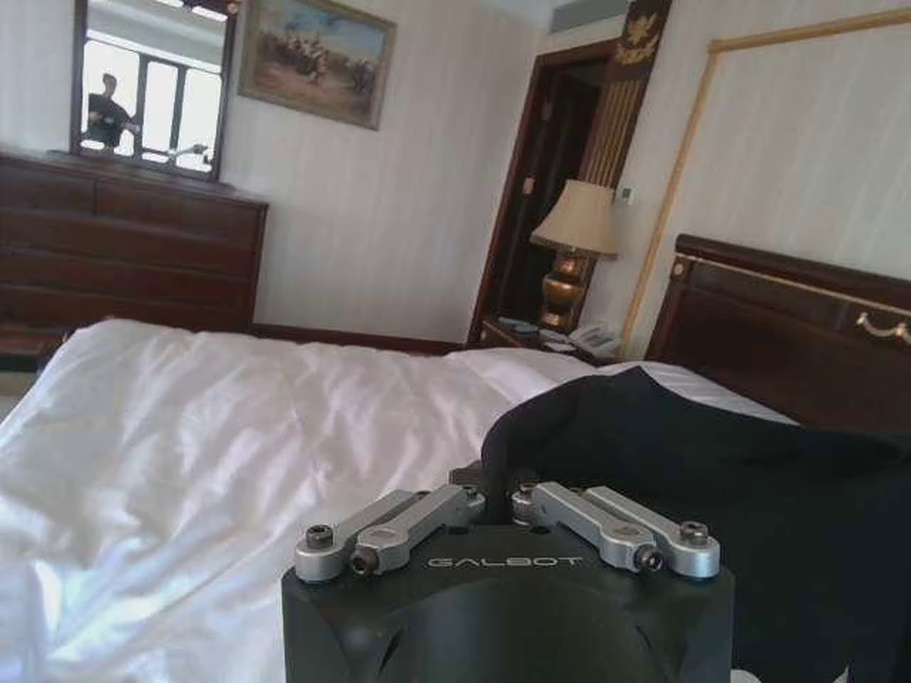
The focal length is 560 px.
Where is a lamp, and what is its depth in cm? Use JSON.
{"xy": [577, 228], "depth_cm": 254.4}
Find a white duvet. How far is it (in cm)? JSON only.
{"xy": [172, 458], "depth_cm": 92.5}
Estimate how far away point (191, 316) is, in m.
2.819
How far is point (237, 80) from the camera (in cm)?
296.0
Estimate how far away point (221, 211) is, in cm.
273.3
